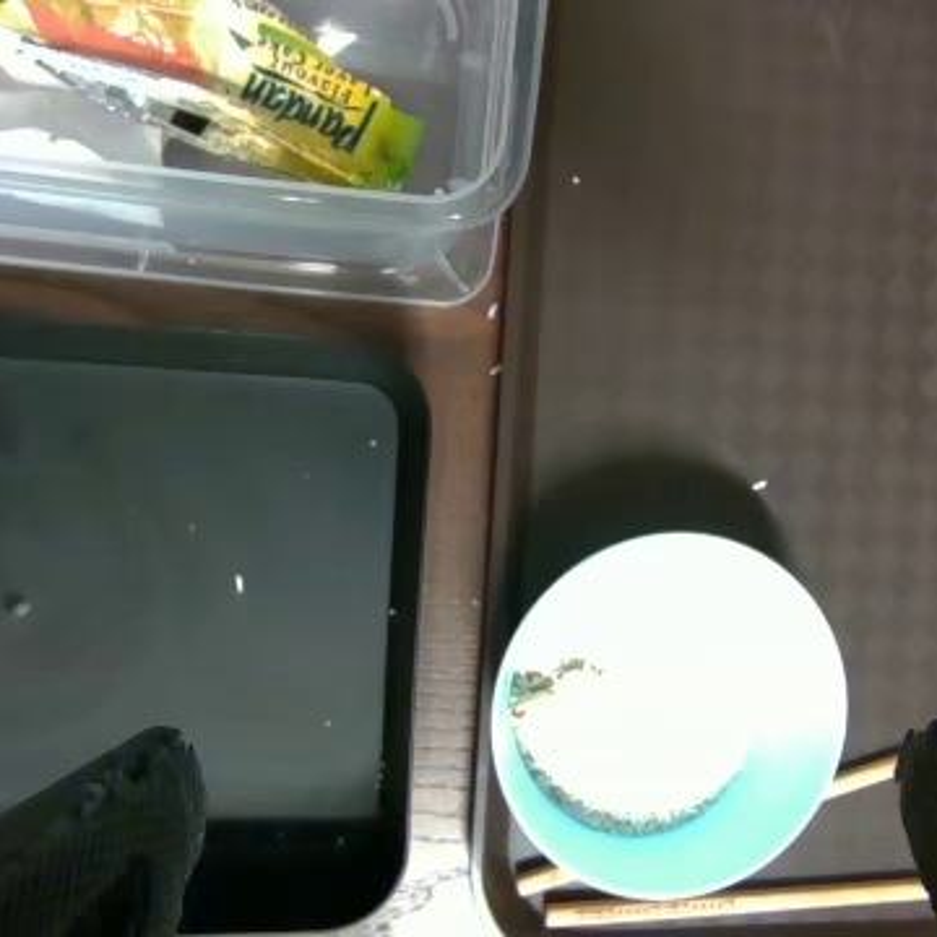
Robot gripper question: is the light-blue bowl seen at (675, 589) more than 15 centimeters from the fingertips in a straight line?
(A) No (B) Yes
(B)
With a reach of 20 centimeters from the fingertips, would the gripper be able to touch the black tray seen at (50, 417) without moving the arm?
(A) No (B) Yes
(A)
